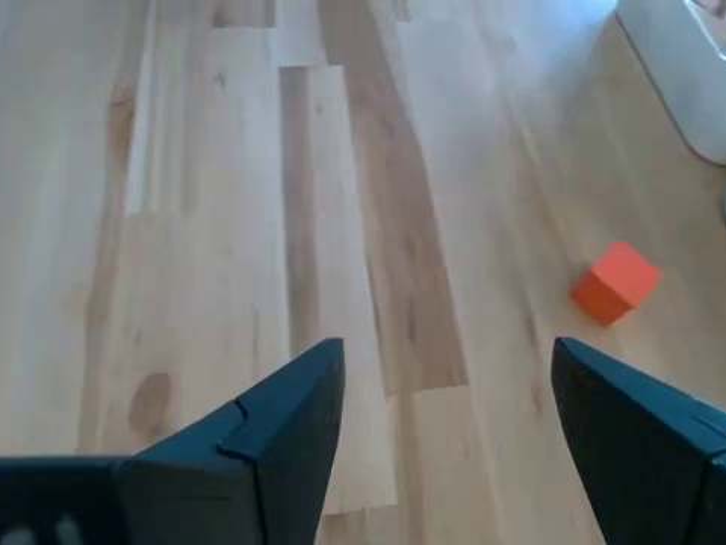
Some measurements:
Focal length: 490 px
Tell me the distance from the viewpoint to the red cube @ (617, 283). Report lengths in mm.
253 millimetres
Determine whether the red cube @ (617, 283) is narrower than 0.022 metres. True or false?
False
